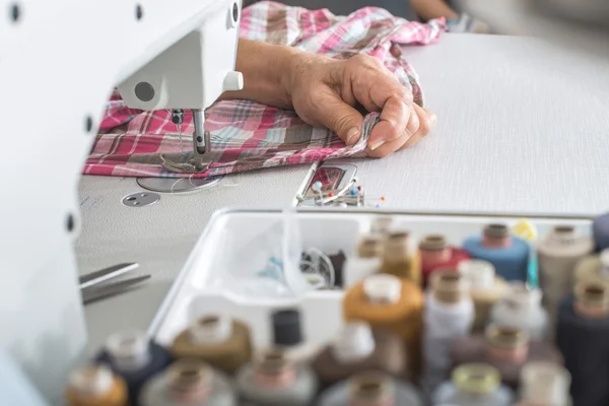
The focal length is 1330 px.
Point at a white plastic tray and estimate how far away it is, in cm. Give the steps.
Pixel: (318, 237)
Endpoints: (159, 310), (589, 218)
Size in the image = sqrt((589 - 159)^2 + (310 - 218)^2) = 440 px
Physical size: about 36.4 cm
Distance from the camera = focal length * physical size / size in the image = 1330 * 36.4 / 440 = 110.0 cm
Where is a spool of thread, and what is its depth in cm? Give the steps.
Pixel: (445, 324)
Endpoints: (431, 392), (455, 270)
Size in the image = sqrt((455 - 431)^2 + (392 - 270)^2) = 124 px
Physical size: about 8.2 cm
Distance from the camera = focal length * physical size / size in the image = 1330 * 8.2 / 124 = 88.0 cm
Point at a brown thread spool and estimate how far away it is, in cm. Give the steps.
Pixel: (503, 351)
Endpoints: (451, 349), (561, 355)
Size in the image = sqrt((561 - 451)^2 + (355 - 349)^2) = 110 px
Physical size: about 7.0 cm
Distance from the camera = focal length * physical size / size in the image = 1330 * 7.0 / 110 = 84.6 cm
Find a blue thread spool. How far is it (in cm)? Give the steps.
Pixel: (500, 252)
Endpoints: (470, 237), (527, 269)
Size in the image = sqrt((527 - 470)^2 + (269 - 237)^2) = 65 px
Physical size: about 4.8 cm
Distance from the camera = focal length * physical size / size in the image = 1330 * 4.8 / 65 = 98.2 cm
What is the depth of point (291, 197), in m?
1.34
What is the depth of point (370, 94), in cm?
149.9
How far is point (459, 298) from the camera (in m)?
0.87
